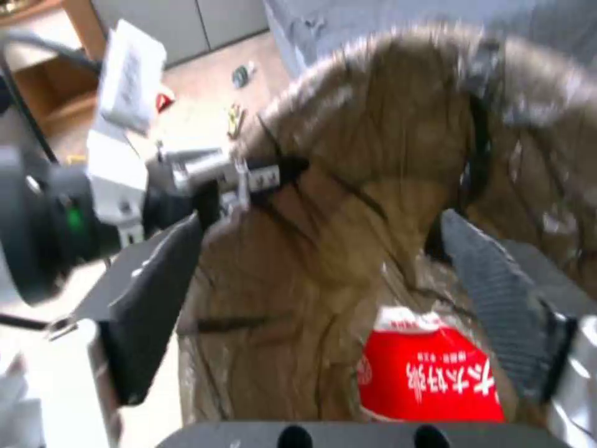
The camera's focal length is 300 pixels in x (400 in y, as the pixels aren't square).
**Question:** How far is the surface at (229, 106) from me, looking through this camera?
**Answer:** 56 inches.

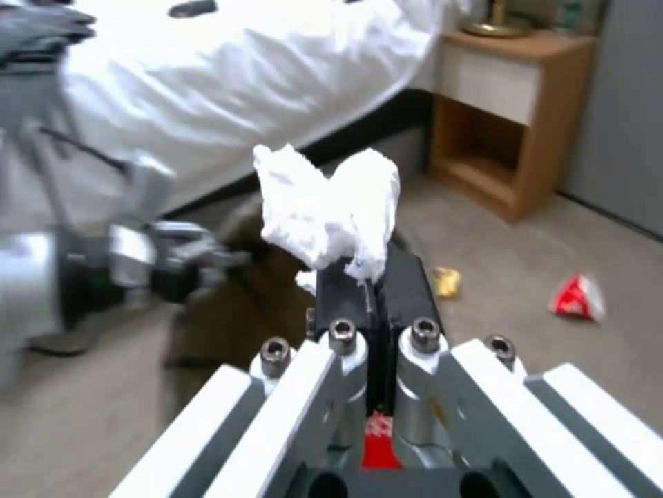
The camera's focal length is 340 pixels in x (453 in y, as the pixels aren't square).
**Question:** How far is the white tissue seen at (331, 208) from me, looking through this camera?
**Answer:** 4 inches.

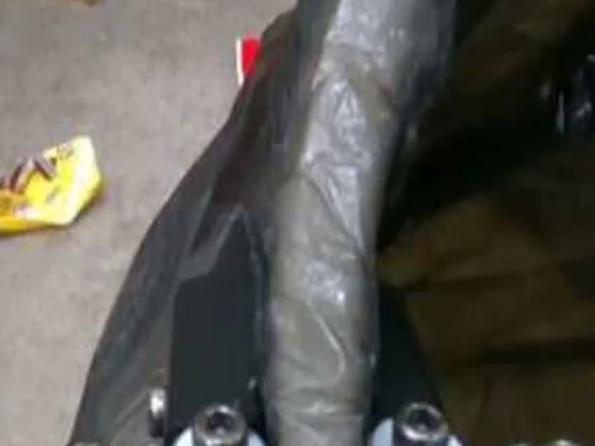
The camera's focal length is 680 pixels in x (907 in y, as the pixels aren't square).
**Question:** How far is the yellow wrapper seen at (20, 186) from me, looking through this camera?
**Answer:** 30 inches.

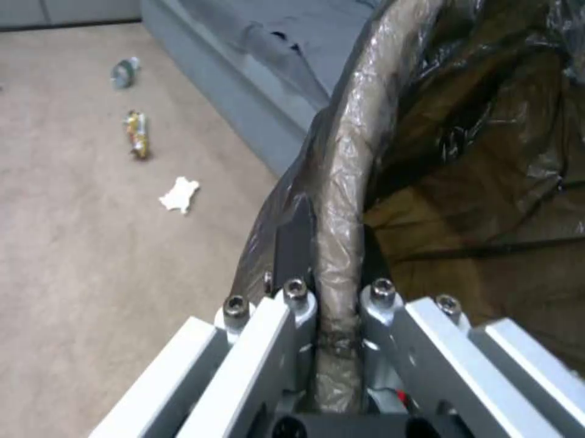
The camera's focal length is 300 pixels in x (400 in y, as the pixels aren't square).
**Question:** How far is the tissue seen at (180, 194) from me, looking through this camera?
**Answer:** 32 inches.

